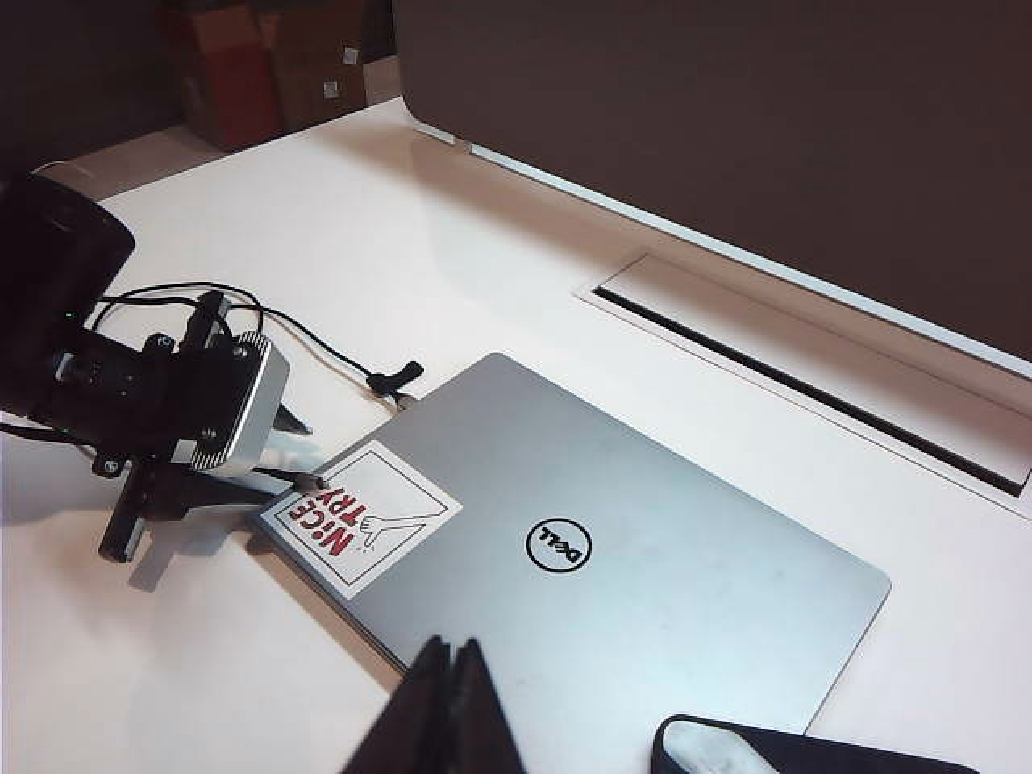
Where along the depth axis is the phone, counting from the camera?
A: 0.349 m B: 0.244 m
A: 0.349 m
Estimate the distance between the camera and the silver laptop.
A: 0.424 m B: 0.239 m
A: 0.424 m
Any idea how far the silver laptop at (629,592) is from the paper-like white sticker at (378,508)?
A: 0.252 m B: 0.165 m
B: 0.165 m
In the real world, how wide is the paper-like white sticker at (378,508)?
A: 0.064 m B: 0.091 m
B: 0.091 m
